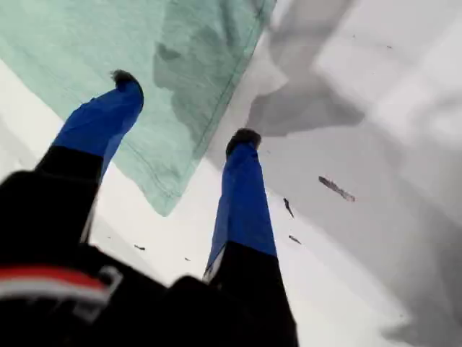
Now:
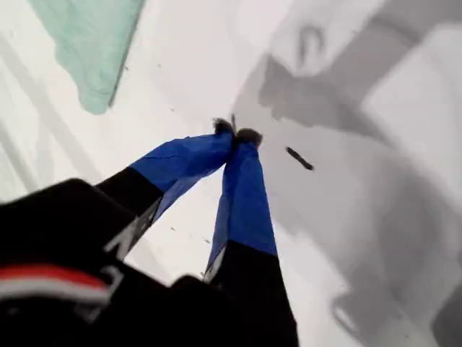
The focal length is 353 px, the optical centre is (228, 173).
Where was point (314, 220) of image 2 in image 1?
[381, 258]
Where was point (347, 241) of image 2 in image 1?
[422, 278]
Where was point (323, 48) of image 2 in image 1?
[387, 93]
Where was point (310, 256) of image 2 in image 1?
[377, 291]
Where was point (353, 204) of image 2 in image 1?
[429, 245]
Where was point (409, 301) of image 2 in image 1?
out of view
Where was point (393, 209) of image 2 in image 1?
out of view
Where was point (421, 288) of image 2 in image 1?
out of view
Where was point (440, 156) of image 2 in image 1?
out of view
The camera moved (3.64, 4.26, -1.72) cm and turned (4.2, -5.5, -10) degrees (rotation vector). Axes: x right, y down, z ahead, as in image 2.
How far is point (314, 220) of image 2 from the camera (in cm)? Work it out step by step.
Match in image 1: (381, 258)
Lens distortion: small
Without the rotation = (381, 258) rotated by (-4.2, 5.5, 10) degrees = (406, 321)
Disparity in y = 321 − 220 = 101 px
Pixels from centre = 321 − 173 = 148 px
Depth = (focal length × move down − pixels from centre × move ahead) ÷ disparity = (353 × 4.26 − 148 × (-1.72)) ÷ 101 = (1503.78 − (-254.56)) ÷ 101 = 1758.34 ÷ 101 = 17.4 cm
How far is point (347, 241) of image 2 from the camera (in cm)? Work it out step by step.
Match in image 1: (422, 278)
Lens distortion: small
Without the rotation = (422, 278) rotated by (-4.2, 5.5, 10) degrees = (449, 352)
Disparity in y = 352 − 241 = 111 px
Pixels from centre = 352 − 173 = 179 px
Depth = (focal length × move down − pixels from centre × move ahead) ÷ disparity = (353 × 4.26 − 179 × (-1.72)) ÷ 111 = (1503.78 − (-307.88)) ÷ 111 = 1811.66 ÷ 111 = 16.3 cm
